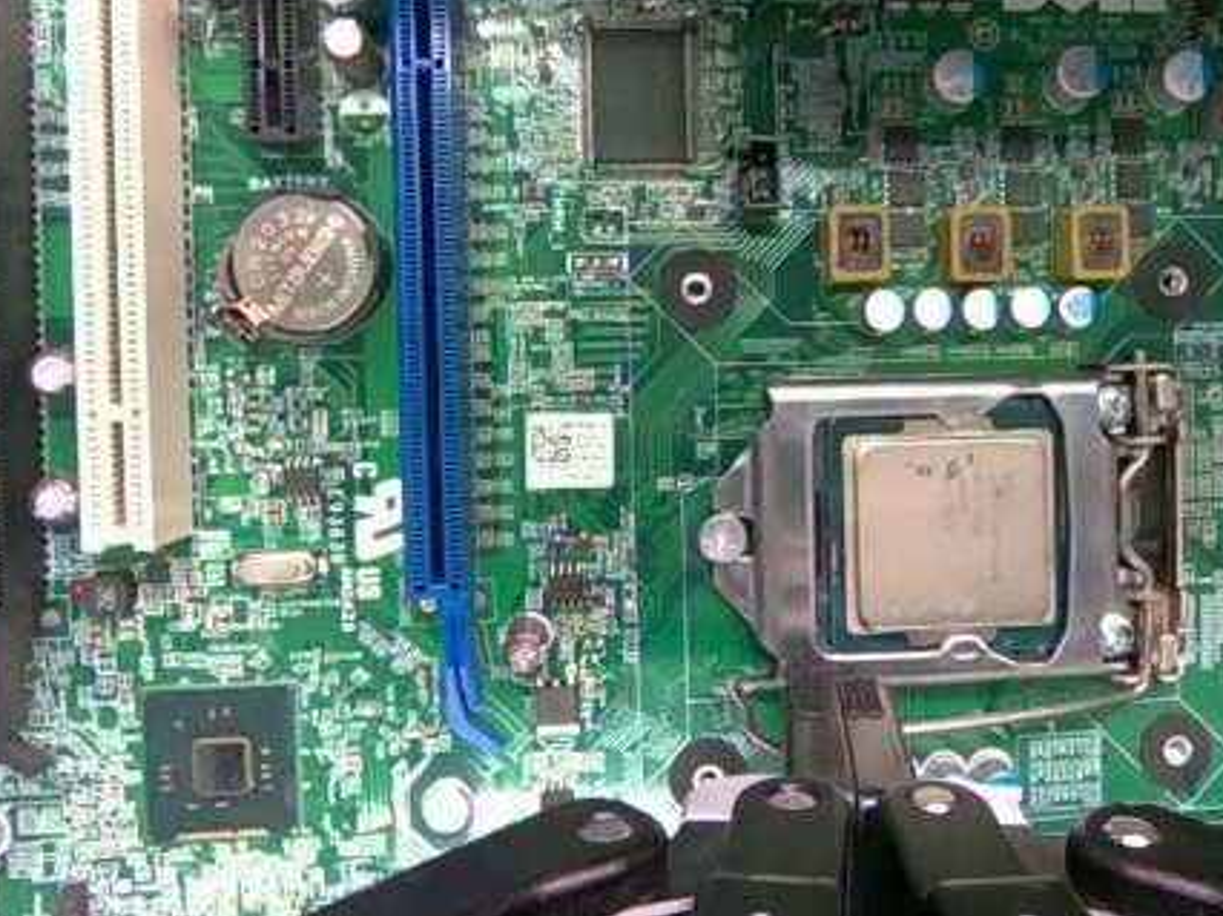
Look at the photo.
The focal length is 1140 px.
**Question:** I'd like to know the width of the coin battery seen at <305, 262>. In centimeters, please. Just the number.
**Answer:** 2.3

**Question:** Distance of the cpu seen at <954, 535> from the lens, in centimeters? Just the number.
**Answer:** 17.2

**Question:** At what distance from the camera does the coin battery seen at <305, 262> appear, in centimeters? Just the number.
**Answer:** 16.1

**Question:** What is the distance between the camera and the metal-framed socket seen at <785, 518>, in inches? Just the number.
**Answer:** 6.7

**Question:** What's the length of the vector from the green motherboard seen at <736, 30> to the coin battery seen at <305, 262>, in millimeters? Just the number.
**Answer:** 72

